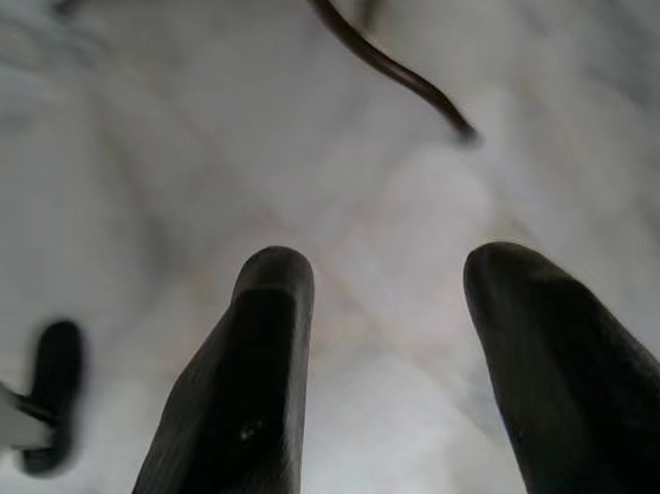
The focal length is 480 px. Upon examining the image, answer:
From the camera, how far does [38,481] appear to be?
1.927 feet

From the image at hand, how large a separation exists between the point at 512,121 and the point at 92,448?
30.25 inches

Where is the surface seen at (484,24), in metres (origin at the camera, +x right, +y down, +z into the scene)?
(0.254, -0.368, 0.788)

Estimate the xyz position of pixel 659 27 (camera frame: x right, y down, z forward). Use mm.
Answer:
(558, -372, 821)

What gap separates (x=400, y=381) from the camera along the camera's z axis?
2.149 ft

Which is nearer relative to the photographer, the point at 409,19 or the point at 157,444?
the point at 157,444

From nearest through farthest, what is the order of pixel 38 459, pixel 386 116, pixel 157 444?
pixel 157 444, pixel 38 459, pixel 386 116

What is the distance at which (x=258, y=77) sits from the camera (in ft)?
2.545

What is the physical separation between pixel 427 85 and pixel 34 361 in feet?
2.059

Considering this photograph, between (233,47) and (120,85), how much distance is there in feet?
0.643

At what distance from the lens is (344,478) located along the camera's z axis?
0.632m

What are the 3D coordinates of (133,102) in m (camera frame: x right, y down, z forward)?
(-0.322, -0.236, 0.764)

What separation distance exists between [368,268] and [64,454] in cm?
45.6

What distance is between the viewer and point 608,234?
76.5 cm

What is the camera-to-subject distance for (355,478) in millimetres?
633

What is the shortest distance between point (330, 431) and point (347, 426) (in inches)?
0.92

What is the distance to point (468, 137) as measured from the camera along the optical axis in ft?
2.449

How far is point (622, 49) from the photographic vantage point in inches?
31.88

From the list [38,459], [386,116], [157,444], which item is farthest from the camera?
[386,116]

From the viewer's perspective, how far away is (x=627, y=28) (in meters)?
0.815

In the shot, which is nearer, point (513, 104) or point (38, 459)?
point (38, 459)

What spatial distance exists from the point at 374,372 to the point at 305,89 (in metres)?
0.450

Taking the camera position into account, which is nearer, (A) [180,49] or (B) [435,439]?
(B) [435,439]
